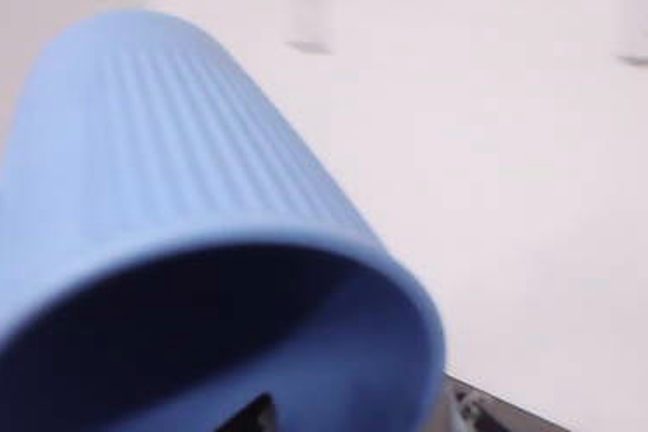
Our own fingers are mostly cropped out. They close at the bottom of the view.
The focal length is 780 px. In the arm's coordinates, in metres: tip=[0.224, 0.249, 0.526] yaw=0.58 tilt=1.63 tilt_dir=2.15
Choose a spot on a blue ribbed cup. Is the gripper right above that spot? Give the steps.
Blue ribbed cup: pixel (178, 269)
Spot straight below the gripper: (372, 413)
Gap right in the picture ≈ -0.045 m
Gap up in the picture ≈ 0.055 m
Picture right, in the arm's axes = (cos(yaw), sin(yaw)) = (cos(0.58), sin(0.58)) = (0.836, 0.548)
Picture up, in the arm's axes = (-sin(yaw), cos(yaw)) = (-0.548, 0.836)
Move = gap right · picture right + gap up · picture up = -0.045 · (0.836, 0.548) + 0.055 · (-0.548, 0.836) = (-0.068, 0.021) m
Goal = tip + move = (0.224, 0.249) + (-0.068, 0.021) = (0.156, 0.270) m
Length of the move = √((-0.068)² + 0.021²) = 0.071 m
Lined up (within 0.02 m)? 0.071 ≥ 0.02, so no
